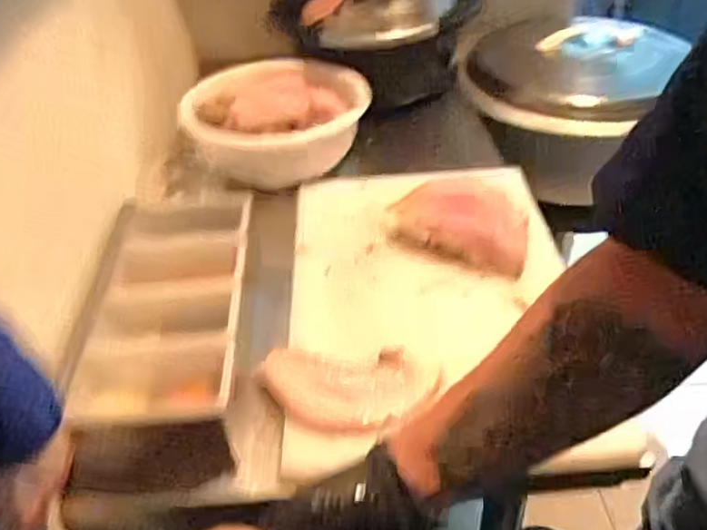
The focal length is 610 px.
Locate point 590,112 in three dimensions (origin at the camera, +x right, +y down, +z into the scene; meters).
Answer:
(0.355, -0.229, 0.925)

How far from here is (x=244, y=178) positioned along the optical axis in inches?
32.38

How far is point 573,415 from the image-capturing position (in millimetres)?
374

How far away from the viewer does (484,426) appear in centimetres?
38.8

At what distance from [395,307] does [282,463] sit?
8.53 inches

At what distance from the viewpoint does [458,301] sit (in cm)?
65.0

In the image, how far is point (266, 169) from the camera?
2.682ft

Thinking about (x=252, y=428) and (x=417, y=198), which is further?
(x=417, y=198)

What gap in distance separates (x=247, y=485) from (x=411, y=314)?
0.820 feet

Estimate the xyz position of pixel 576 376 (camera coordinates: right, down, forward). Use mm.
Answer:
(133, 66, 366)

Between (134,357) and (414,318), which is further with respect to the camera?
(414,318)

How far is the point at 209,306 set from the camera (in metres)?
0.59

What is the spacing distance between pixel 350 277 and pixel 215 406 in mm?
255

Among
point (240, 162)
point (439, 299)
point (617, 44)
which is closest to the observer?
point (439, 299)

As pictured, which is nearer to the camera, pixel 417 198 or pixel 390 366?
pixel 390 366

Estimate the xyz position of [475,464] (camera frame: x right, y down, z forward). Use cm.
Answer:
(7.8, 12.7, 39.3)

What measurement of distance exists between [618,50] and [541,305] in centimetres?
79.1

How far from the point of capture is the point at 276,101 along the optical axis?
0.90m

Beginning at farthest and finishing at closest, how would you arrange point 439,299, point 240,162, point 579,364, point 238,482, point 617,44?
point 617,44, point 240,162, point 439,299, point 238,482, point 579,364

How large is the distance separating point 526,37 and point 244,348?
85.4 centimetres

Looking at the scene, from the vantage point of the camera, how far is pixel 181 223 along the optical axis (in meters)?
0.71

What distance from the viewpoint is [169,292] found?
0.59m

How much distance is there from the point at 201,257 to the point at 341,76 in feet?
1.42
